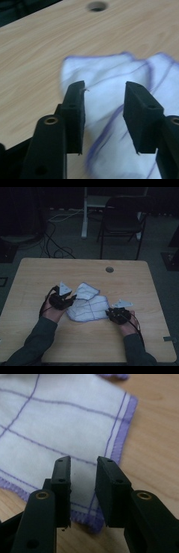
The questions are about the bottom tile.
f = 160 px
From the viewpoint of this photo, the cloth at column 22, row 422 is 13.9 centimetres away.
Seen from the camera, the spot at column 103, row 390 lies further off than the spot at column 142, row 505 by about 8.6 centimetres.
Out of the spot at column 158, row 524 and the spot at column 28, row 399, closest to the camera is the spot at column 158, row 524.
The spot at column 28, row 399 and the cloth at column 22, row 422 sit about 2.9 centimetres from each other.
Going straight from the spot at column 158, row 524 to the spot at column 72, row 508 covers 6.1 centimetres.
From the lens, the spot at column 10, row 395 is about 15.5 centimetres away.
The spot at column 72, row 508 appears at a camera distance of 10.6 centimetres.
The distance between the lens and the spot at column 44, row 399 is 15.3 centimetres.
